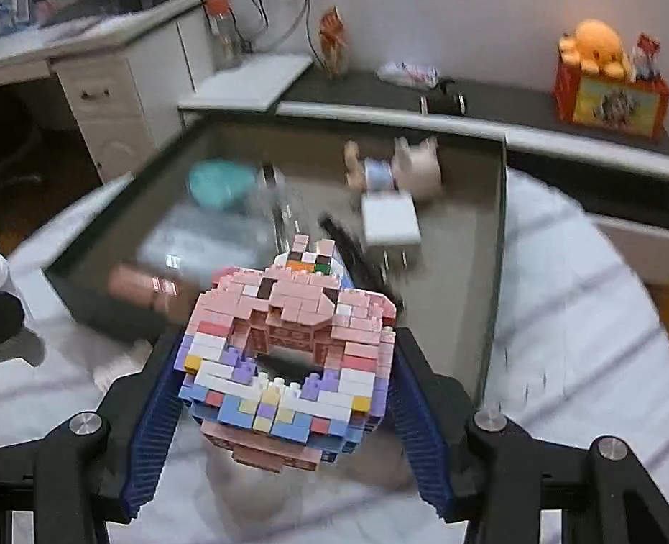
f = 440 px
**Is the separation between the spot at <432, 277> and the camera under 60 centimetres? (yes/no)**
Yes.

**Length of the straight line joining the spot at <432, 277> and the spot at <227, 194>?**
About 165 millimetres.

